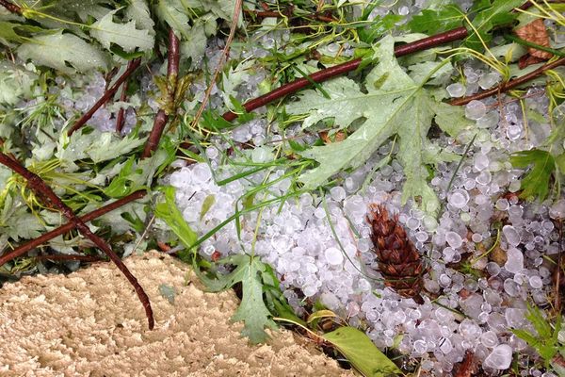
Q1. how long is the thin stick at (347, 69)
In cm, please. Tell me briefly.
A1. Tip to tip, the thin stick at (347, 69) measures about 18.2 cm.

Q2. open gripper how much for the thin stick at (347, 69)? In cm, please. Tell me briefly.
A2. The thin stick at (347, 69) is roughly 0.6 cm across.

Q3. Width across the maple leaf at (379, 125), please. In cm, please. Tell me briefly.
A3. For the maple leaf at (379, 125), the width is 12.2 cm.

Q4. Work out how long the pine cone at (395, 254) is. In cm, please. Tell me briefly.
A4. Physically, the pine cone at (395, 254) is about 7.4 cm in length.

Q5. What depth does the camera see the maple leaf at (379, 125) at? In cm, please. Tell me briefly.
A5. The maple leaf at (379, 125) is at a depth of 47.9 cm.

